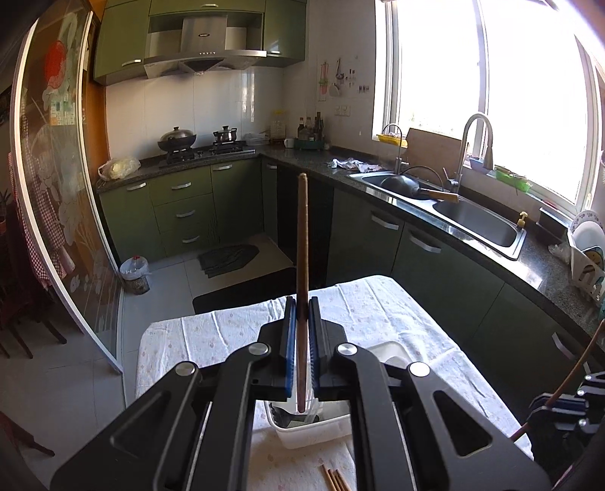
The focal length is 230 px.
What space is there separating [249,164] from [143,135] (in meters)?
1.060

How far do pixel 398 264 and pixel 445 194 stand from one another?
14.03 inches

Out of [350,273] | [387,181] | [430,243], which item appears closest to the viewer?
[430,243]

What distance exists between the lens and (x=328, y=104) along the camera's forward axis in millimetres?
1633

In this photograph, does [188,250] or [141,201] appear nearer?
[141,201]

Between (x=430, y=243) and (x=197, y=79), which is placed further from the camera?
(x=197, y=79)

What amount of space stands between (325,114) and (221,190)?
104.9cm

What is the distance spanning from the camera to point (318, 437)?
7.64 inches

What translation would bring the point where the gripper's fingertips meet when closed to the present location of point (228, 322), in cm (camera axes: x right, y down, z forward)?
(-14.0, 11.2, 29.6)

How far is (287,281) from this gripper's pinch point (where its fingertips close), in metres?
1.493

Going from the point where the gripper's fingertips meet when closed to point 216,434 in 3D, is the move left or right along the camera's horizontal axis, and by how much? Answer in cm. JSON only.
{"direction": "left", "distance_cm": 2.1}

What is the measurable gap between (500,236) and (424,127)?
0.841 meters

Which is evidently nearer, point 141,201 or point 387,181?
point 387,181

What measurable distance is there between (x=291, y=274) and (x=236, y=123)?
1.510 m

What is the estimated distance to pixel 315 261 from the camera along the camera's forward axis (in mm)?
1398

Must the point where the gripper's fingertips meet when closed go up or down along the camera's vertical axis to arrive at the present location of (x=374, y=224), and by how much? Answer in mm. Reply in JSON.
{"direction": "up", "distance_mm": 125}

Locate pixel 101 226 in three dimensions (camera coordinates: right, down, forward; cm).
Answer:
(-138.4, -14.6, 117.7)

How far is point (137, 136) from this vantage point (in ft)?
4.898

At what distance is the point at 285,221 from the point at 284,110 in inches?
50.68

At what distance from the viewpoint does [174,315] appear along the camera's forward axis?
1.294m

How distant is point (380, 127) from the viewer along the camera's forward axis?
1399mm

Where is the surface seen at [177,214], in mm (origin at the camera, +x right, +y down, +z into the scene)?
(-917, -250, 1560)

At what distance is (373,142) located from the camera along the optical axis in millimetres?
1428

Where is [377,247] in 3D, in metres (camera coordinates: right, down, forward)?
(0.308, -0.001, 0.902)

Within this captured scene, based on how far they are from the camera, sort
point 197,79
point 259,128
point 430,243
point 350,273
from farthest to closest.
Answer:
1. point 259,128
2. point 197,79
3. point 350,273
4. point 430,243

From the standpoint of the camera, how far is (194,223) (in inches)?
65.90

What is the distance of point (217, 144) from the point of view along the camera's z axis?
5.610 feet
